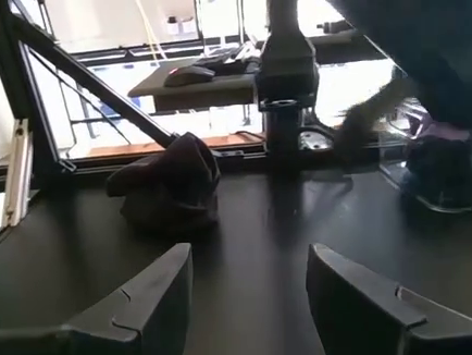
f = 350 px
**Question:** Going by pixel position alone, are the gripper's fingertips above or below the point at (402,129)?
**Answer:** below

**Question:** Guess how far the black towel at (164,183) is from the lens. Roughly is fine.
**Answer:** 15 inches

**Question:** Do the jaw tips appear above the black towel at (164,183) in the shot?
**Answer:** no

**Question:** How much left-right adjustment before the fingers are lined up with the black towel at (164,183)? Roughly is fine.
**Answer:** left: 3 inches

